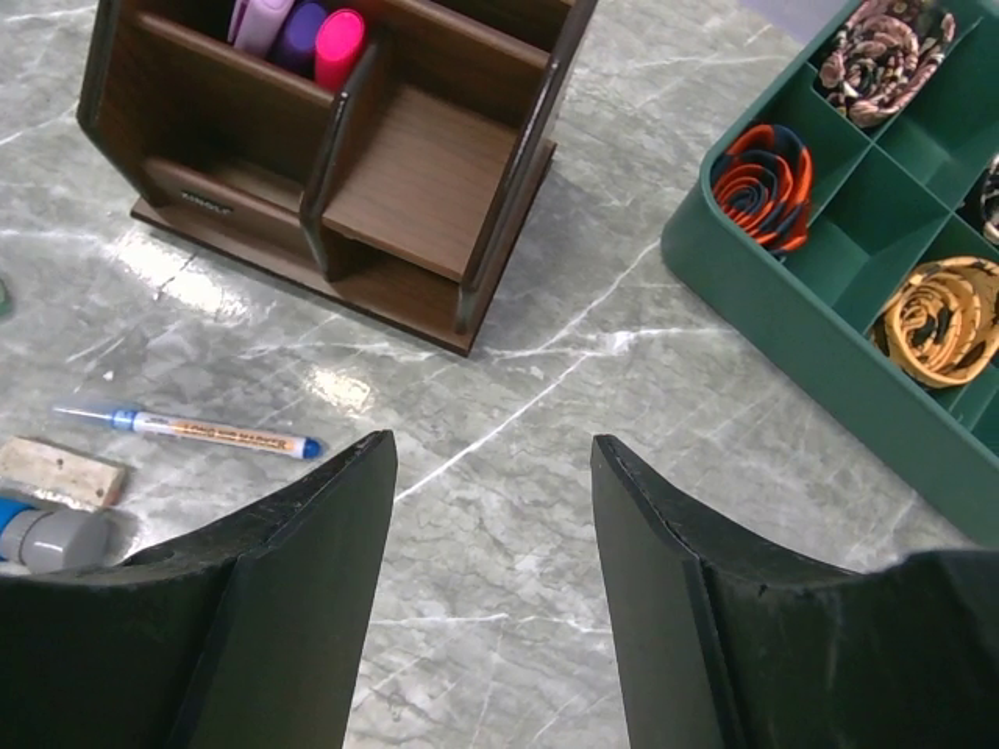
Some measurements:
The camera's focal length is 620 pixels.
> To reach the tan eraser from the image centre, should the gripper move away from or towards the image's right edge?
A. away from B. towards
A. away from
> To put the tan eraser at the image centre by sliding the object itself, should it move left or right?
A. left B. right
B. right
